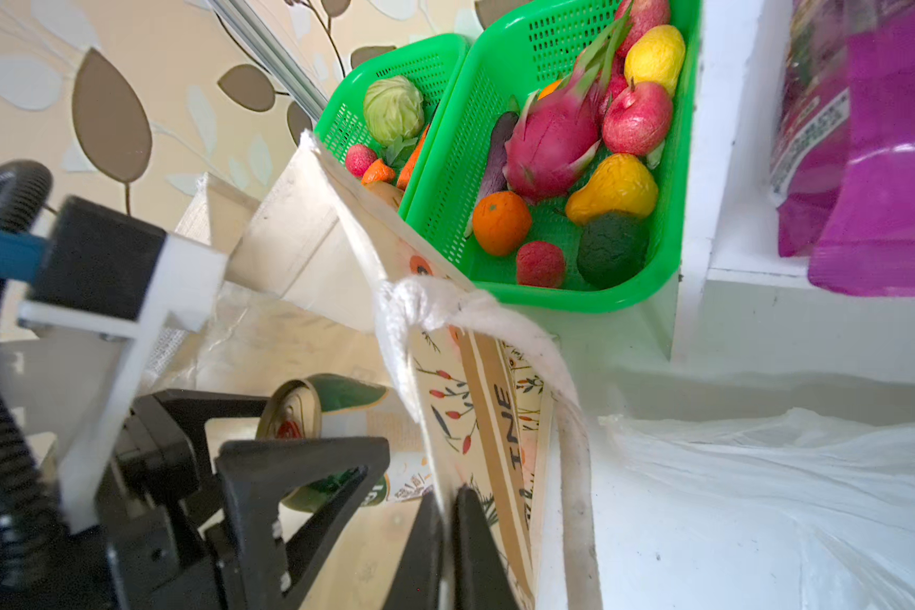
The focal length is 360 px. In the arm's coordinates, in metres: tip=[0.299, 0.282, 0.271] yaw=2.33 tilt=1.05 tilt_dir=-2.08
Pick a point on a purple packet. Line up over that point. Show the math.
Purple packet: pixel (861, 256)
Going straight down, the gripper lands at: (508, 512)
Offset right in the image ~ 0.130 m
Offset up in the image ~ 0.068 m
Image right, in the arm's axes = (cos(yaw), sin(yaw)) = (cos(2.33), sin(2.33)) = (-0.688, 0.725)
Image up, in the arm's axes = (-sin(yaw), cos(yaw)) = (-0.725, -0.688)
Move = offset right * image right + offset up * image up = 0.130 * (-0.688, 0.725) + 0.068 * (-0.725, -0.688) = (-0.139, 0.047) m
New position = tip + move = (0.299, 0.282) + (-0.139, 0.047) = (0.160, 0.329) m
Distance to move = sqrt((-0.139)**2 + 0.047**2) = 0.147 m
Already lined up (within 0.02 m)? 0.147 >= 0.02, so no
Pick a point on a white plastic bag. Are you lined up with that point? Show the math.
White plastic bag: pixel (855, 479)
Going straight down, the gripper lands at: (508, 512)
Offset right in the image ~ 0.155 m
Offset up in the image ~ 0.013 m
Image right, in the arm's axes = (cos(yaw), sin(yaw)) = (cos(2.33), sin(2.33)) = (-0.688, 0.725)
Image up, in the arm's axes = (-sin(yaw), cos(yaw)) = (-0.725, -0.688)
Move = offset right * image right + offset up * image up = 0.155 * (-0.688, 0.725) + 0.013 * (-0.725, -0.688) = (-0.116, 0.103) m
New position = tip + move = (0.299, 0.282) + (-0.116, 0.103) = (0.183, 0.385) m
Distance to move = sqrt((-0.116)**2 + 0.103**2) = 0.155 m
Lined up (within 0.02 m)? 0.155 >= 0.02, so no
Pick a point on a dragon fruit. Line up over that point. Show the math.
Dragon fruit: pixel (551, 146)
Going straight down, the gripper lands at: (508, 512)
Offset right in the image ~ 0.035 m
Offset up in the image ~ 0.304 m
Image right, in the arm's axes = (cos(yaw), sin(yaw)) = (cos(2.33), sin(2.33)) = (-0.688, 0.725)
Image up, in the arm's axes = (-sin(yaw), cos(yaw)) = (-0.725, -0.688)
Move = offset right * image right + offset up * image up = 0.035 * (-0.688, 0.725) + 0.304 * (-0.725, -0.688) = (-0.244, -0.184) m
New position = tip + move = (0.299, 0.282) + (-0.244, -0.184) = (0.055, 0.098) m
Distance to move = sqrt((-0.244)**2 + (-0.184)**2) = 0.306 m
Already lined up (within 0.02 m)? 0.306 >= 0.02, so no
